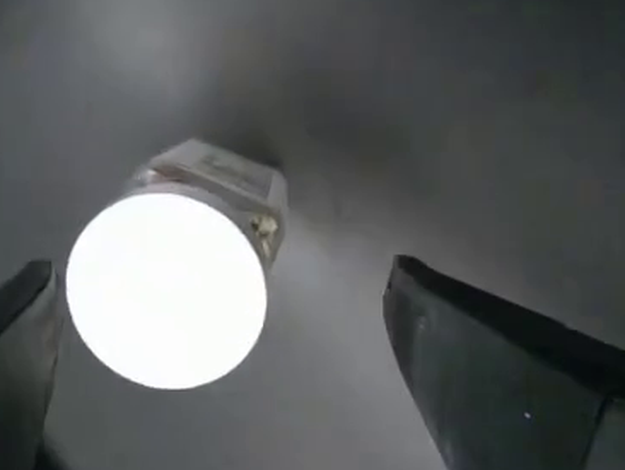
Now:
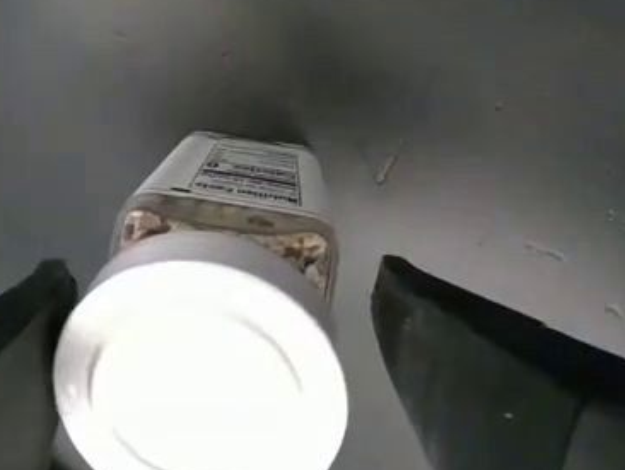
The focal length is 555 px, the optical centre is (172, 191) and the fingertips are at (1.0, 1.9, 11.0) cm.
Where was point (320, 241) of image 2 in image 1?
[273, 224]
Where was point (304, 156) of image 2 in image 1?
[277, 176]
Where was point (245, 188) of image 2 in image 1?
[234, 178]
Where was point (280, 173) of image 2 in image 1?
[257, 180]
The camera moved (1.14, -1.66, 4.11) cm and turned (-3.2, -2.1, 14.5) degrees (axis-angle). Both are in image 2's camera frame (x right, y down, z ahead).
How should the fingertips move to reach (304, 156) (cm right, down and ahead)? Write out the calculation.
In image 1: (277, 176)
Lens distortion: small
Corrected for the turn = (277, 176) rotated by (3.2, 2.1, -14.5) degrees = (287, 116)
Parallax in y = 116 - 156 = -40 px
Pixels from centre = 116 - 191 = -75 px
Depth = (focal length · move down - pixels from centre · move ahead) / parallax = (555 · (-1.66) - (-75) · 4.11) / (-40) = (-921.3 - (-308.25)) / (-40) = -613.05 / (-40) = 15.3 cm
Right of the camera = (x - centre x) · depth / focal length = (304 - 172) · 15.3 / 555 = 3.6 cm
Down from the camera = (y - centre y) · depth / focal length = (156 - 191) · 15.3 / 555 = -1.0 cm
From the fingertips = (right, down, depth) - fingertips = (3.6, -1.0, 15.3) - (1.0, 1.9, 11.0) = (2.6, -2.9, 4.3) cm
Would the fingertips close on that exact spot? no
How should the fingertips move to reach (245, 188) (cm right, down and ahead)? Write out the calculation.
In image 1: (234, 178)
Lens distortion: small
Corrected for the turn = (234, 178) rotated by (3.2, 2.1, -14.5) degrees = (246, 129)
Parallax in y = 129 - 188 = -59 px
Pixels from centre = 129 - 191 = -62 px
Depth = (focal length · move down - pixels from centre · move ahead) / parallax = (555 · (-1.66) - (-62) · 4.11) / (-59) = (-921.3 - (-254.82)) / (-59) = -666.48 / (-59) = 11.3 cm
Right of the camera = (x - centre x) · depth / focal length = (245 - 172) · 11.3 / 555 = 1.5 cm
Down from the camera = (y - centre y) · depth / focal length = (188 - 191) · 11.3 / 555 = -0.1 cm
From the fingertips = (right, down, depth) - fingertips = (1.5, -0.1, 11.3) - (1.0, 1.9, 11.0) = (0.5, -2.0, 0.3) cm
Would the fingertips close on that exact spot? maybe
